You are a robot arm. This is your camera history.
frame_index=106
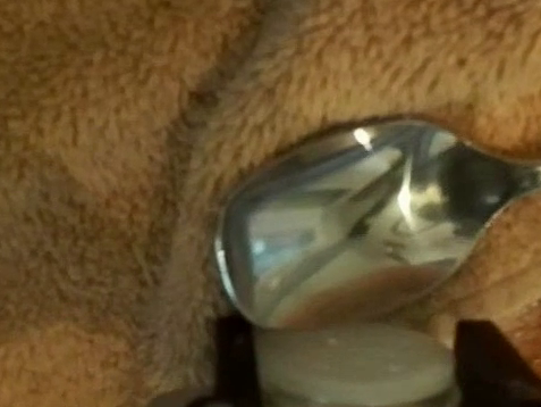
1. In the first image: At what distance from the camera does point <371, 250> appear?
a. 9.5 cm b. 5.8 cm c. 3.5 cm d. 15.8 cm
d.
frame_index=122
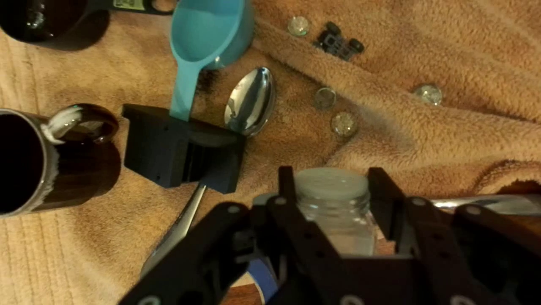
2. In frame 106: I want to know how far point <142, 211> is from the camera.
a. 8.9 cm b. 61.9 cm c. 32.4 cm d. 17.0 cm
d.
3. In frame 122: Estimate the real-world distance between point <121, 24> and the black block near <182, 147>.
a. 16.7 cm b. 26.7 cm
a.
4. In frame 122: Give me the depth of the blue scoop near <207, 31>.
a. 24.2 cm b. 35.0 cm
a.
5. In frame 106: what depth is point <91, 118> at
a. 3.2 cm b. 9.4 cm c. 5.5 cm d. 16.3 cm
d.
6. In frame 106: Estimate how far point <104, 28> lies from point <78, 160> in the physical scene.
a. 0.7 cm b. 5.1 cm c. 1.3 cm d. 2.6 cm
d.
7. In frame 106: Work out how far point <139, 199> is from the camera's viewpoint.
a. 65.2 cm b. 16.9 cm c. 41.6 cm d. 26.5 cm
b.
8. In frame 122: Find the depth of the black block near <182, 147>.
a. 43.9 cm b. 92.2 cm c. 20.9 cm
c.
